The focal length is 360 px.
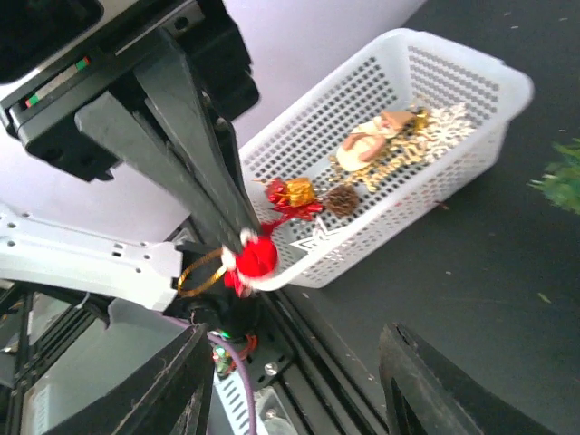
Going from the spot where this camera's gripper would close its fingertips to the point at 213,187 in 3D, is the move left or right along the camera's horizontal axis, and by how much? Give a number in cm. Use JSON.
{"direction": "left", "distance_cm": 3.0}

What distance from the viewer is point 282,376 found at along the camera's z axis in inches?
16.80

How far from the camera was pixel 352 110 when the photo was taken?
1.795ft

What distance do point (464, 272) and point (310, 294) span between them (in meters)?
0.19

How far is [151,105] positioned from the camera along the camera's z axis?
0.13 m

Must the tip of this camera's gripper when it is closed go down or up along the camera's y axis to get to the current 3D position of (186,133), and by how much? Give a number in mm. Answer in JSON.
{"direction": "up", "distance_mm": 65}

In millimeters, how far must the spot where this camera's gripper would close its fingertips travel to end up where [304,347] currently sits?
358

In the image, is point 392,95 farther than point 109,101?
Yes

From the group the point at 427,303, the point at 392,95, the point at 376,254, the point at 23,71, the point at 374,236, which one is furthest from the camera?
the point at 392,95

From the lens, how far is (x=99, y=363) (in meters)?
0.65

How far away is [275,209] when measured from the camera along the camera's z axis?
1.809ft

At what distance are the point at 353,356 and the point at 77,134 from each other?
352 mm

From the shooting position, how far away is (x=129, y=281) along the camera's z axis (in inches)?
14.49

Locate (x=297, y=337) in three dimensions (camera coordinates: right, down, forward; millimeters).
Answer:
(14, 148, 442)

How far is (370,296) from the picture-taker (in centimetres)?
42.0

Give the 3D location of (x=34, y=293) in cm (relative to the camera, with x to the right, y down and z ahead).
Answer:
(-71.8, 21.3, 100.1)

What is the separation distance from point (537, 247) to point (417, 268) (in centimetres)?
11.8

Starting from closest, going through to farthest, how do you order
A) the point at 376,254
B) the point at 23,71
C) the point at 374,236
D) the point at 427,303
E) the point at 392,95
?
the point at 23,71 < the point at 427,303 < the point at 374,236 < the point at 376,254 < the point at 392,95

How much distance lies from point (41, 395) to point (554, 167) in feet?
3.08

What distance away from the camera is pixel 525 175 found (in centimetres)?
39.3

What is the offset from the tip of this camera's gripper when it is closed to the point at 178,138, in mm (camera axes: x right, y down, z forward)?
(-43, -63, 36)

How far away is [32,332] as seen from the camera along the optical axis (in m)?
0.88

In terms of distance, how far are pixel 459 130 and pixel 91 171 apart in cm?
41.8

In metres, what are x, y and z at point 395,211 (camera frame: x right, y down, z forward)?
(0.118, -0.008, 0.382)

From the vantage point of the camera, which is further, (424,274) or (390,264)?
(390,264)

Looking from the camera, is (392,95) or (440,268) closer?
(440,268)

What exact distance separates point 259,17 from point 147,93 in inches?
22.61
